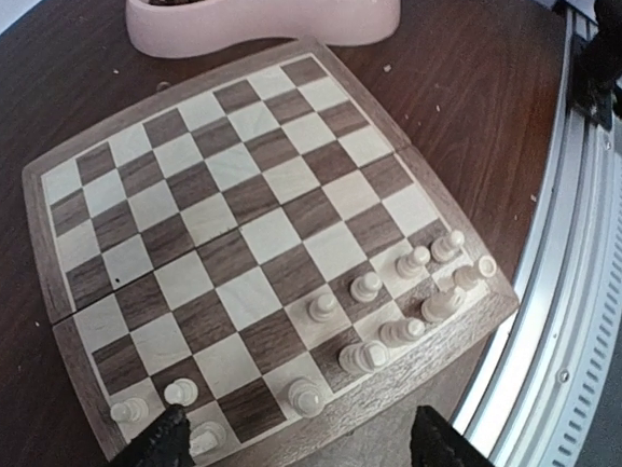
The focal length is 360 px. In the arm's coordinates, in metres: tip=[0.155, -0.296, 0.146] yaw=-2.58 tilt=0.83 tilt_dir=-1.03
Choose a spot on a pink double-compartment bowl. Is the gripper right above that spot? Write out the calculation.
Pink double-compartment bowl: at (342, 7)
Where the gripper would land: (295, 406)
Error right in the image ≈ 0.040 m
Error up in the image ≈ 0.330 m
Image right, in the arm's axes = (cos(yaw), sin(yaw)) = (cos(-2.58), sin(-2.58)) = (-0.846, -0.533)
Image up, in the arm's axes = (-sin(yaw), cos(yaw)) = (0.533, -0.846)
Move = error right * image right + error up * image up = 0.040 * (-0.846, -0.533) + 0.330 * (0.533, -0.846) = (0.142, -0.300) m
Target = tip + move = (0.155, -0.296) + (0.142, -0.300) = (0.297, -0.596) m
Length of the move = sqrt(0.142^2 + (-0.300)^2) = 0.332 m
Lined up (within 0.02 m)? 0.332 >= 0.02, so no
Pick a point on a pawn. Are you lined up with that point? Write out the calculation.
Pawn: at (365, 287)
Where the gripper would land: (295, 406)
Error right in the image ≈ 0.037 m
Error up in the image ≈ 0.065 m
Image right, in the arm's axes = (cos(yaw), sin(yaw)) = (cos(-2.58), sin(-2.58)) = (-0.846, -0.533)
Image up, in the arm's axes = (-sin(yaw), cos(yaw)) = (0.533, -0.846)
Move = error right * image right + error up * image up = 0.037 * (-0.846, -0.533) + 0.065 * (0.533, -0.846) = (0.003, -0.075) m
Target = tip + move = (0.155, -0.296) + (0.003, -0.075) = (0.158, -0.371) m
Length of the move = sqrt(0.003^2 + (-0.075)^2) = 0.075 m
Lined up (within 0.02 m)? 0.075 >= 0.02, so no
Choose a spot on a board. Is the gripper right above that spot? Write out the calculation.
Board: at (236, 197)
Where the gripper would land: (295, 406)
Error right in the image ≈ -0.040 m
Error up in the image ≈ 0.130 m
Image right, in the arm's axes = (cos(yaw), sin(yaw)) = (cos(-2.58), sin(-2.58)) = (-0.846, -0.533)
Image up, in the arm's axes = (-sin(yaw), cos(yaw)) = (0.533, -0.846)
Move = error right * image right + error up * image up = -0.040 * (-0.846, -0.533) + 0.130 * (0.533, -0.846) = (0.103, -0.089) m
Target = tip + move = (0.155, -0.296) + (0.103, -0.089) = (0.258, -0.385) m
Length of the move = sqrt(0.103^2 + (-0.089)^2) = 0.136 m
Lined up (within 0.02 m)? 0.136 >= 0.02, so no
